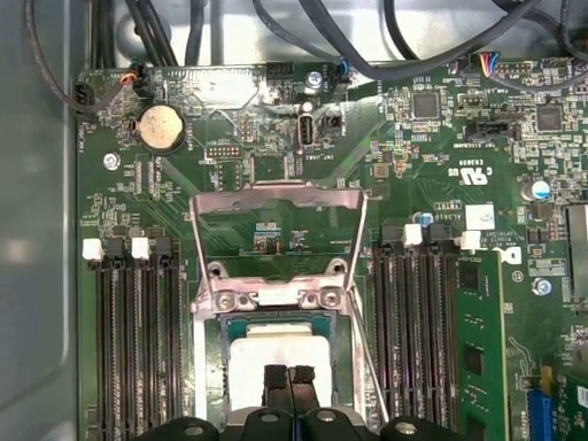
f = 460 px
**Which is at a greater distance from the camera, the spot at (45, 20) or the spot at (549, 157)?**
Ranking the spot at (45, 20) and the spot at (549, 157) by depth, the farther comes out as the spot at (549, 157).

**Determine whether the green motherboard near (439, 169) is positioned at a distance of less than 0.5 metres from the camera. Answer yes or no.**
Yes.

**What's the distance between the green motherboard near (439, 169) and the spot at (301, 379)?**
Straight-line distance, the green motherboard near (439, 169) to the spot at (301, 379): 0.118 metres.

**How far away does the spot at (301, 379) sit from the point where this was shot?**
The distance from the camera to the spot at (301, 379) comes out to 0.153 metres.

